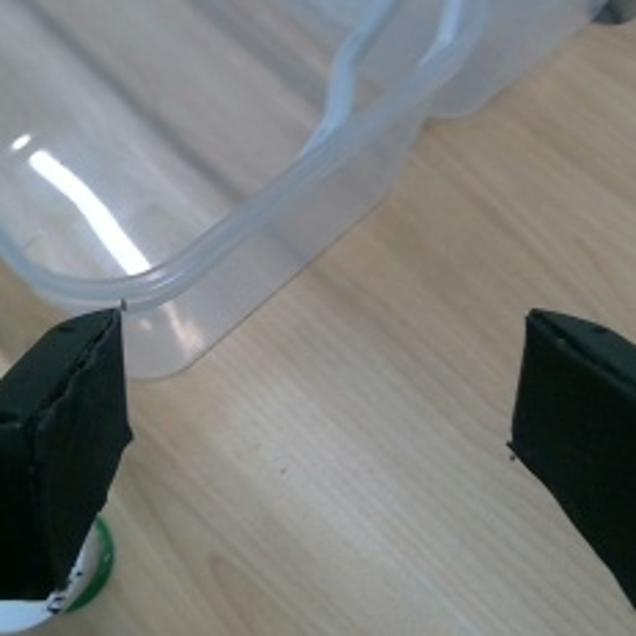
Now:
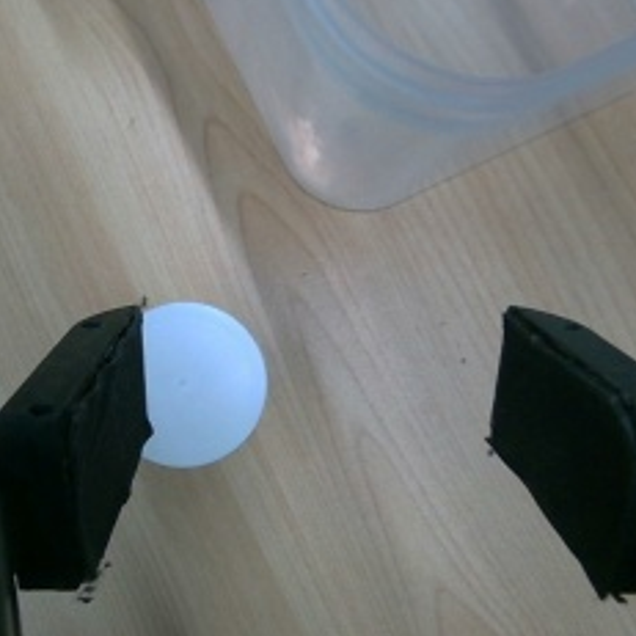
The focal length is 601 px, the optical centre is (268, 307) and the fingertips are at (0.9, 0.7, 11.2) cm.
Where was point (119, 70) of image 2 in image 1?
out of view
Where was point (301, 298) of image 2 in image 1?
[136, 462]
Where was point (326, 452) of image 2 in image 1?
[189, 588]
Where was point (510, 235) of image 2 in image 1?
[291, 359]
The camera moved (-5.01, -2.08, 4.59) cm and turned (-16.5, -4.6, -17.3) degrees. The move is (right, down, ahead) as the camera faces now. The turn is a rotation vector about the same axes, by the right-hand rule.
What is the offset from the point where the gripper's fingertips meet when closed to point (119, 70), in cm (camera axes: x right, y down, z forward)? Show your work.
Same point in image 1: out of view, so can't triangulate
Depth by eye ~ 20.4 cm
Right of the camera = (x - centre x) * depth / focal length = (119 - 268) * 20.4 / 601 = -5.1 cm
Down from the camera = (y - centre y) * depth / focal length = (70 - 307) * 20.4 / 601 = -8.0 cm
From the fingertips = (right, down, depth) - fingertips = (-5.1, -8.0, 20.4) - (0.9, 0.7, 11.2) = (-6.0, -8.7, 9.2) cm
Between the fingers? no
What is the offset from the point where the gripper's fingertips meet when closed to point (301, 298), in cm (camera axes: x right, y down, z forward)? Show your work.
Same point in image 1: (136, 462)
Lens distortion: small
With the camera's turn undone = (136, 462) rotated by (16.5, 4.6, 17.3) degrees = (175, 250)
Shift in x = 175 - 301 = -126 px
Pixels from centre = 175 - 268 = -93 px
Depth = (focal length * move right - pixels from centre * move ahead) / shift = (601 * (-5.01) - (-93) * 4.59) / (-126) = (-3011.01 - (-426.87)) / (-126) = -2584.14 / (-126) = 20.5 cm
Right of the camera = (x - centre x) * depth / focal length = (301 - 268) * 20.5 / 601 = 1.1 cm
Down from the camera = (y - centre y) * depth / focal length = (298 - 307) * 20.5 / 601 = -0.3 cm
From the fingertips = (right, down, depth) - fingertips = (1.1, -0.3, 20.5) - (0.9, 0.7, 11.2) = (0.2, -1.0, 9.3) cm
Between the fingers? no
